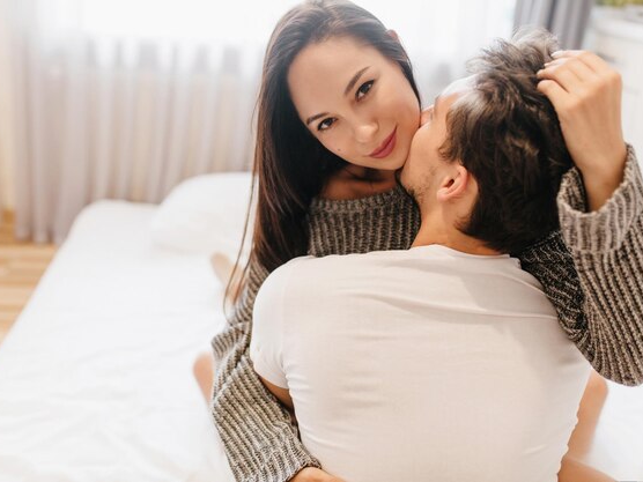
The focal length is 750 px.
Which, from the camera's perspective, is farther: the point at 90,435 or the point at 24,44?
the point at 24,44

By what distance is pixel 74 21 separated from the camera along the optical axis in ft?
8.82

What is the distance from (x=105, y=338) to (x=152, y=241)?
0.67 m

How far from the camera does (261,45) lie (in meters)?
2.77

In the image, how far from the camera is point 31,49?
8.84ft

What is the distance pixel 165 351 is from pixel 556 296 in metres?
1.01

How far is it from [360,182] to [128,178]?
171 centimetres

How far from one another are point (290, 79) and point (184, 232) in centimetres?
117

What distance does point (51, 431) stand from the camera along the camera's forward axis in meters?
1.45

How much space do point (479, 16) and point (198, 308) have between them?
157cm

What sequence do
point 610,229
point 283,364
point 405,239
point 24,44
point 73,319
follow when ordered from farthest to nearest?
point 24,44 > point 73,319 > point 405,239 > point 283,364 > point 610,229

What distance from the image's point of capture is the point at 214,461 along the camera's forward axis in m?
1.38

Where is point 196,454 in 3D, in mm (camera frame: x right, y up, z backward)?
(-234, -400, -1396)

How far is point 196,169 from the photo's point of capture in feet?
9.72

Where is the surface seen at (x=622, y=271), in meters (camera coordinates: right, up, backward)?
(0.38, -0.04, -0.95)

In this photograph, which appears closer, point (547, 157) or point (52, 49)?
point (547, 157)

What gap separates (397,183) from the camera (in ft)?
4.62

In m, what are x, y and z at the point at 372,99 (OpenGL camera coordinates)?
(0.09, 0.24, -1.29)

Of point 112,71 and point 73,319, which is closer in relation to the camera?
point 73,319

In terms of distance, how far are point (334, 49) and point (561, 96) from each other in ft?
1.50

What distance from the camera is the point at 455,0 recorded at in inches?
110

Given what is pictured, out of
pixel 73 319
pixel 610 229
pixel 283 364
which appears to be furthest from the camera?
pixel 73 319

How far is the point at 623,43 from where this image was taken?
8.35 ft
